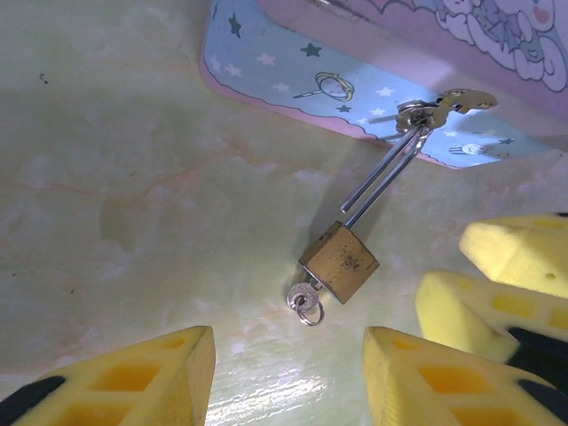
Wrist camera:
Input: Does the small brass padlock seen at 339,261 lie on the left-hand or right-hand side of the gripper?
A: right B: left
Output: A: right
Input: displacement to the pale blue cartoon tin seen at 293,62, fingertip origin, gripper axes
A: right: 0.001 m, then down: 0.059 m, then forward: 0.059 m B: right: 0.001 m, then up: 0.059 m, then forward: 0.059 m
Output: B: right: 0.001 m, then up: 0.059 m, then forward: 0.059 m
Input: How far does the TCP still need to travel forward to reach the level of the small brass padlock seen at 339,261?
A: 0.119 m B: 0.055 m C: 0.011 m D: 0.025 m
Output: B: 0.055 m
Input: Within 0.03 m, is the end effector aimed at the key seen at 304,297?
A: Yes B: No
Output: B: No
Input: remaining TCP advance to the key seen at 304,297?
A: 0.114 m B: 0.053 m C: 0.025 m
Output: B: 0.053 m
